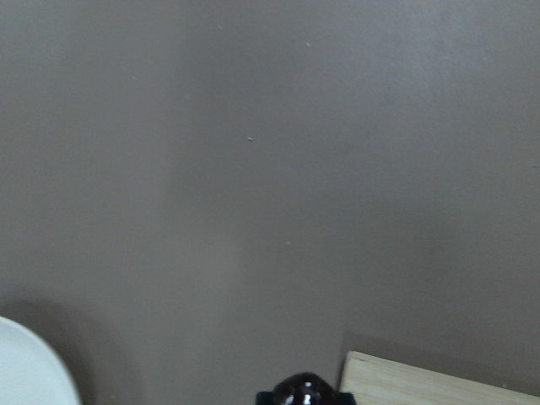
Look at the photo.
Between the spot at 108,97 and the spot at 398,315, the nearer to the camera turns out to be the spot at 398,315.
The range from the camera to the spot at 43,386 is thirteen inches.
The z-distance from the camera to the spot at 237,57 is thirteen inches.
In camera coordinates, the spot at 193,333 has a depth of thirteen inches.
